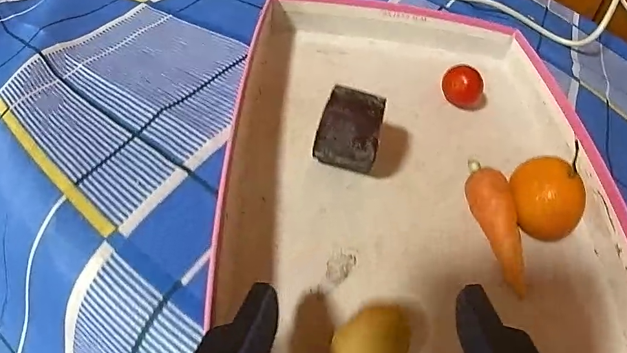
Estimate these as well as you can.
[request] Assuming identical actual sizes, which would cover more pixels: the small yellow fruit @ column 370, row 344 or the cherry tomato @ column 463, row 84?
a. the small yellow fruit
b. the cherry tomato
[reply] a.
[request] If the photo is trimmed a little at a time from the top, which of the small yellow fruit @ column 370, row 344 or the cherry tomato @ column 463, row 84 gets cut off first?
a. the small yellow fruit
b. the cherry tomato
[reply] b.
